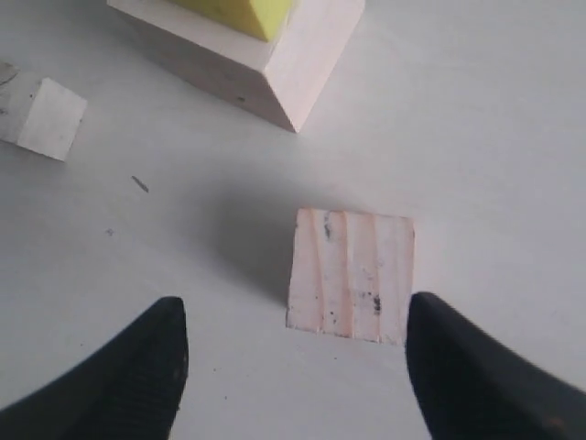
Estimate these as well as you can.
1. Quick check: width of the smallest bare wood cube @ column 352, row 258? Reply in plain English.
The true width of the smallest bare wood cube @ column 352, row 258 is 4.8 cm.
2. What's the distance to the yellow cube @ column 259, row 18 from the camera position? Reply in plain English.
Seen from the camera, the yellow cube @ column 259, row 18 lies at a depth of 16.1 cm.
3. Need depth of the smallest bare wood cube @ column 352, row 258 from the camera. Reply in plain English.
The z-distance from the camera to the smallest bare wood cube @ column 352, row 258 is 18.6 cm.
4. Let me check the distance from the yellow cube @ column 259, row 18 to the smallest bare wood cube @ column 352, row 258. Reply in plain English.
The distance separating the yellow cube @ column 259, row 18 and the smallest bare wood cube @ column 352, row 258 is roughly 9.9 cm.
